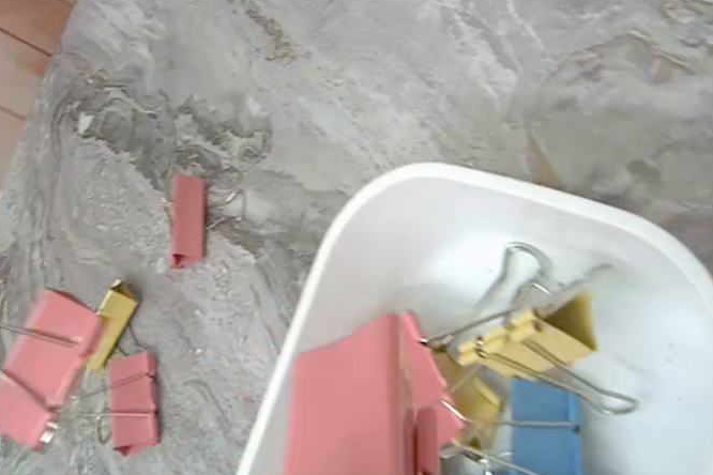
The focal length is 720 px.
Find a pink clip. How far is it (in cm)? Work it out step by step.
Pixel: (190, 193)
Opposite edges: (188, 174), (188, 265)
Apparent size = 265 - 174 = 91 px
Real size: about 5.4 cm
Depth = focal length * real size / apparent size = 720 * 5.4 / 91 = 42.7 cm
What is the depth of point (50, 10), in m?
0.719
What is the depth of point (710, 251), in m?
0.273
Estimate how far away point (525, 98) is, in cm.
34.6
